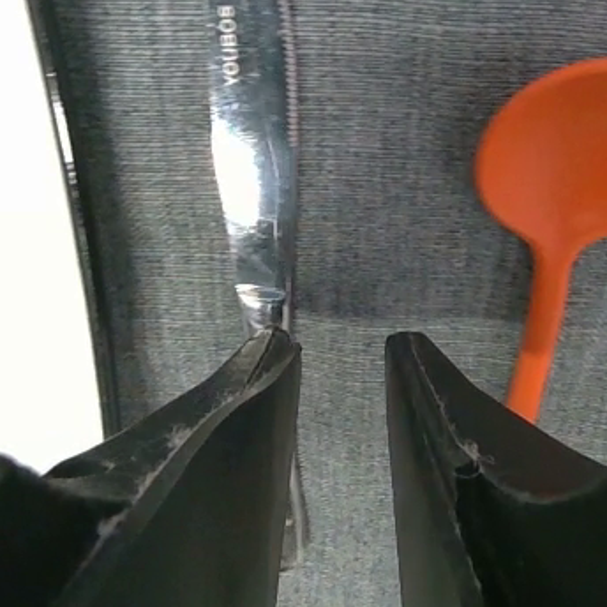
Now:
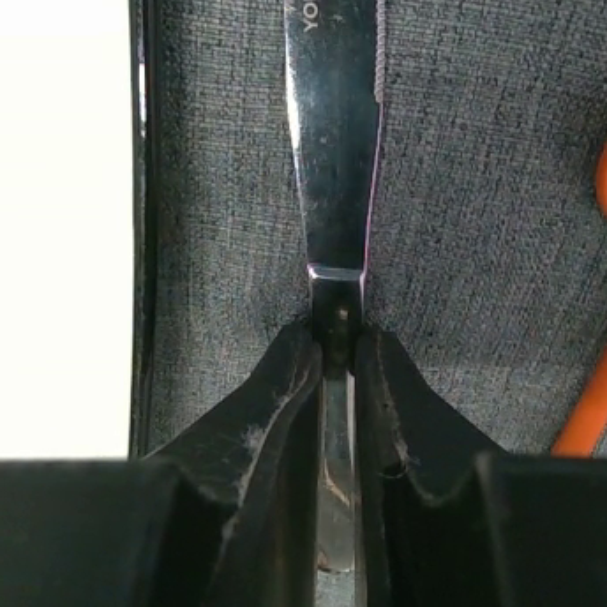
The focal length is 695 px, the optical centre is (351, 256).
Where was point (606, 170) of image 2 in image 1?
[481, 179]
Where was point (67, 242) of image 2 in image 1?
[31, 290]
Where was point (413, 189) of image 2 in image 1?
[325, 214]
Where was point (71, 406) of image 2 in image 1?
[57, 434]
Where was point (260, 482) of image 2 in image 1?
on the gripper
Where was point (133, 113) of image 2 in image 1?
[67, 177]
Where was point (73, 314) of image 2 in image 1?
[45, 352]
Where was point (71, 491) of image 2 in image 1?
on the gripper
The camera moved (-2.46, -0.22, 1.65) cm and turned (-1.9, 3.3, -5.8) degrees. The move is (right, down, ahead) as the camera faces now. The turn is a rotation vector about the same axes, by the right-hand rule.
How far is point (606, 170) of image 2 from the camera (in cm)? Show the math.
Match in image 1: (481, 179)
Lens distortion: small
Corrected for the turn = (481, 179) rotated by (1.9, -3.3, 5.8) degrees = (449, 168)
Shift in x = 449 - 606 = -157 px
Pixels from centre = 449 - 351 = 98 px
Depth = (focal length * move right - pixels from centre * move ahead) / shift = (695 * (-2.46) - 98 * 1.65) / (-157) = (-1709.7 - 161.7) / (-157) = -1871.4 / (-157) = 11.9 cm
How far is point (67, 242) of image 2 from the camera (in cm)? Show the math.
Match in image 1: (31, 290)
Lens distortion: small
Corrected for the turn = (31, 290) rotated by (1.9, -3.3, 5.8) degrees = (-19, 232)
Shift in x = -19 - 67 = -86 px
Pixels from centre = -19 - 351 = -370 px
Depth = (focal length * move right - pixels from centre * move ahead) / shift = (695 * (-2.46) - (-370) * 1.65) / (-86) = (-1709.7 - (-610.5)) / (-86) = -1099.2 / (-86) = 12.8 cm
